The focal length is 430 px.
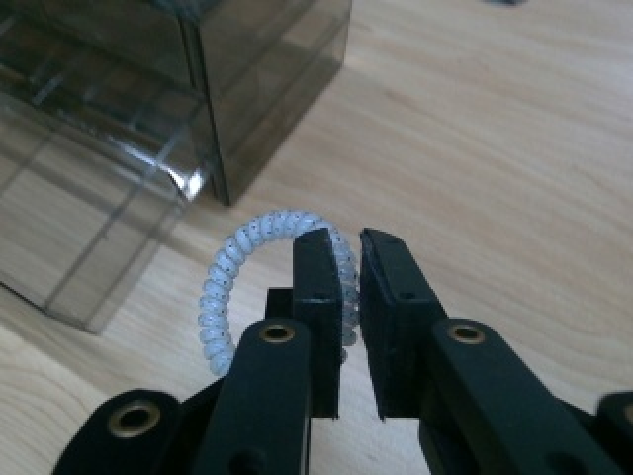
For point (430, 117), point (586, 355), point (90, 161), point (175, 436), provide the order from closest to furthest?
point (175, 436)
point (586, 355)
point (90, 161)
point (430, 117)

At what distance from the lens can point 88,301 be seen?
0.627 ft

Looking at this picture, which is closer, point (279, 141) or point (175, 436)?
point (175, 436)

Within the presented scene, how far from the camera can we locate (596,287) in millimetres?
208

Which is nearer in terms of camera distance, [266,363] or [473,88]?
[266,363]

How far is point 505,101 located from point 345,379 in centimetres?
19.9

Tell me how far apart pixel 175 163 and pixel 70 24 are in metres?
0.072

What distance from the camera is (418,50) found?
0.949 feet

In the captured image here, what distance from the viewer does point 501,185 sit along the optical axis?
0.236 meters

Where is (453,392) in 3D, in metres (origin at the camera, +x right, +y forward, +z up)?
(0.020, 0.061, -0.022)

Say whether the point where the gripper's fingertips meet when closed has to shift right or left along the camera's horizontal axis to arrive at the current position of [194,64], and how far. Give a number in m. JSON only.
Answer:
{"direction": "left", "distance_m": 0.048}

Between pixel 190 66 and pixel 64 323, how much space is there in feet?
0.407

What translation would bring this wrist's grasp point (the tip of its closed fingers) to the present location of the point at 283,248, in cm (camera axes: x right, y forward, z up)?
(-2.2, 9.8, 0.1)

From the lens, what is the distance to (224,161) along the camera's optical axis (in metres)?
0.188

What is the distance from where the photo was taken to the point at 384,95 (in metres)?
0.265

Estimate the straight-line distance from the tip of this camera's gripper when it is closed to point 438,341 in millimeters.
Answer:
47

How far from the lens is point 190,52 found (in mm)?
142

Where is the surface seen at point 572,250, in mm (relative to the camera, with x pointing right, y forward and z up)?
(129, 218, -6)

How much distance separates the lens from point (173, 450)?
0.053 m

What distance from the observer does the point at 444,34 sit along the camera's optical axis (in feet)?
0.983

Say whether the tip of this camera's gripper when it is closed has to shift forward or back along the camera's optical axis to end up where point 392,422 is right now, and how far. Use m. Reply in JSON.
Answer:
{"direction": "forward", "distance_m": 0.060}

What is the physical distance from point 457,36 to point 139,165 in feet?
0.750

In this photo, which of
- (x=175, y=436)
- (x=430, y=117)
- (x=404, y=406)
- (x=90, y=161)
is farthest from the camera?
(x=430, y=117)

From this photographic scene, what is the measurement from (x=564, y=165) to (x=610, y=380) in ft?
0.391

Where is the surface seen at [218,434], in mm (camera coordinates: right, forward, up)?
(-12, 50, -23)

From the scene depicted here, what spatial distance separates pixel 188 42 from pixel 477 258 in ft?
0.523

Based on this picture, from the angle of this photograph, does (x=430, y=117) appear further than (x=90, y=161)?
Yes
